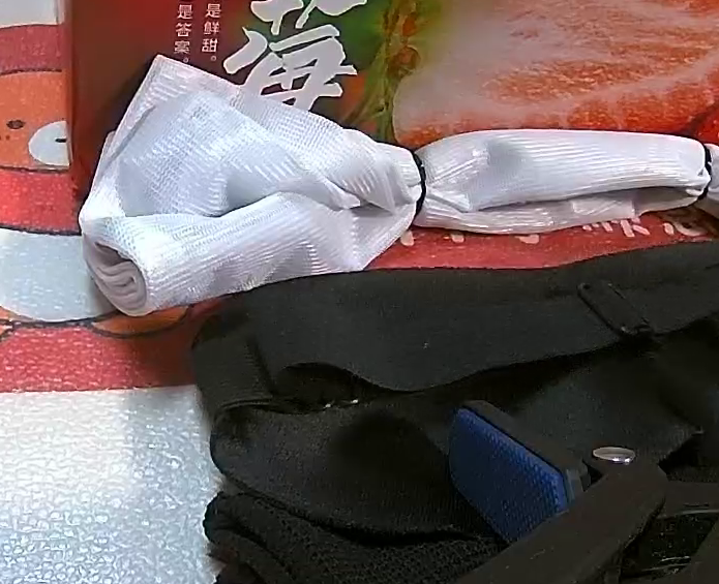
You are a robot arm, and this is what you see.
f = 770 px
**Looking at this photo, would you say pixel (x=350, y=189) is nearer to the camera than pixel (x=696, y=147)?**
yes

**depth from camera for pixel (x=356, y=110)**
0.211 m

**Does pixel (x=299, y=454) lie farther from the camera than pixel (x=20, y=50)?**
no

